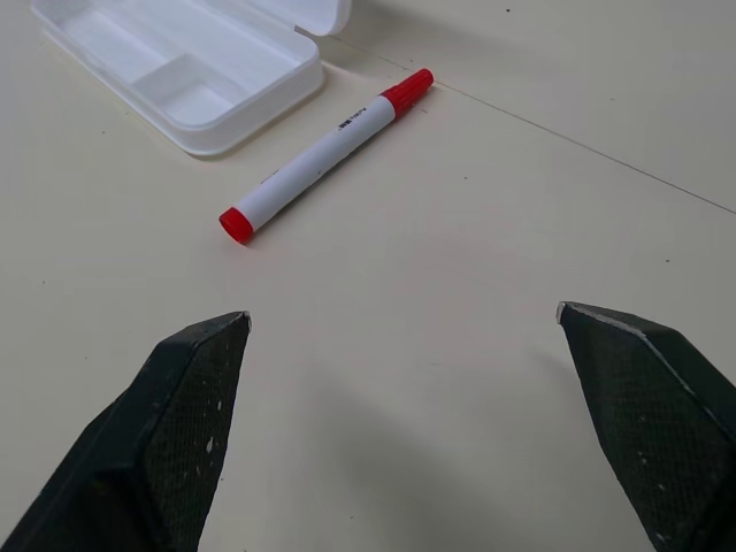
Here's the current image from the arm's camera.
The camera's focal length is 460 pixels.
### Along the viewing direction, how far away is the surface at column 191, row 483 in mm?
68 mm

### Which is farther from the spot the photo was taken from, the surface at column 337, row 466 or the surface at column 206, row 496?
The surface at column 337, row 466

### Using depth, how far is the surface at column 462, row 504 from the surface at column 334, row 113 in mm?
191 mm

### does the surface at column 366, row 58 sit further than 100 mm away from the lens
Reply YES or NO.
YES

